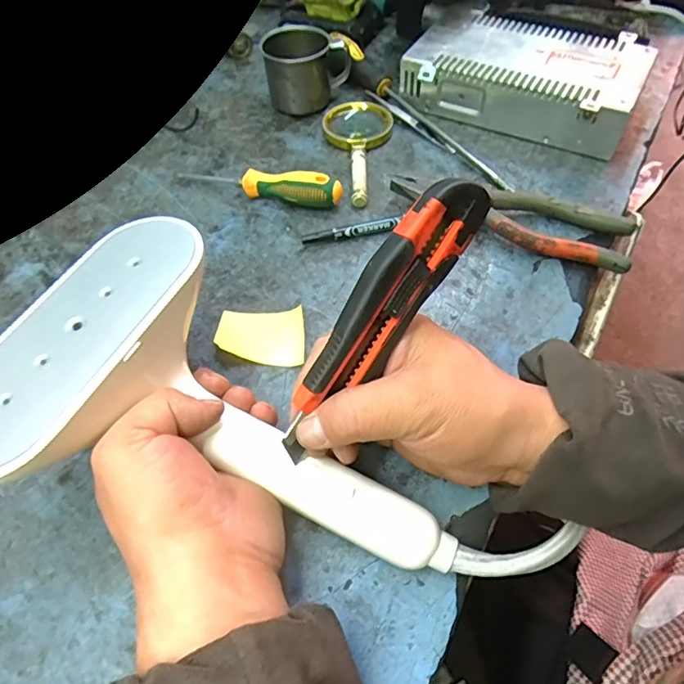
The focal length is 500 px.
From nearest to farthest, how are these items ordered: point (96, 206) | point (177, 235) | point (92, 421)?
point (92, 421), point (177, 235), point (96, 206)

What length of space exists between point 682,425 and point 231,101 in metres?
0.52

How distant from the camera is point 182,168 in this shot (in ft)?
1.59

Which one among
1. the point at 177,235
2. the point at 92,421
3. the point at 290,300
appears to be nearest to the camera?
the point at 92,421

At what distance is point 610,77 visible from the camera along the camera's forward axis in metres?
0.45

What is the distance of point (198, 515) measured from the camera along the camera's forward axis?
22.2 centimetres

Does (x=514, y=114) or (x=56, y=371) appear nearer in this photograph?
(x=56, y=371)

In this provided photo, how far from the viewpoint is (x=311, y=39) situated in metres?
0.51

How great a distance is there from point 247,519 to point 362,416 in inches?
2.86

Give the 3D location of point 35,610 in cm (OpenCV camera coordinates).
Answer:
(-16.9, 14.8, 27.8)

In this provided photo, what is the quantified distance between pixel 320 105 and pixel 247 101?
0.08 metres

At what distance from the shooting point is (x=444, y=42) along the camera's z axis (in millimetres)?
499

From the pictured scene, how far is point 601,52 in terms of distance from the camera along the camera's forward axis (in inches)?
18.62

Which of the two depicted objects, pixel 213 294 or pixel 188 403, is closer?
pixel 188 403

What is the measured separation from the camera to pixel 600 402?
0.25 metres

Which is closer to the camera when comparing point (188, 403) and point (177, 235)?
point (188, 403)

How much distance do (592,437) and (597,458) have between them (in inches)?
0.42

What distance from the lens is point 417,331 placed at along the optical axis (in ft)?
0.88

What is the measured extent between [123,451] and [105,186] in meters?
0.35

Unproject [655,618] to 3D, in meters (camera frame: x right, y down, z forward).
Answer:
(0.264, 0.233, 0.424)

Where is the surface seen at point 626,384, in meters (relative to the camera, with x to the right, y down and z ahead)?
(0.148, 0.022, 0.261)

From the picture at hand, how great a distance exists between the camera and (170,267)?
270 millimetres

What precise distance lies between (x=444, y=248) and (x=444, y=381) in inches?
2.64
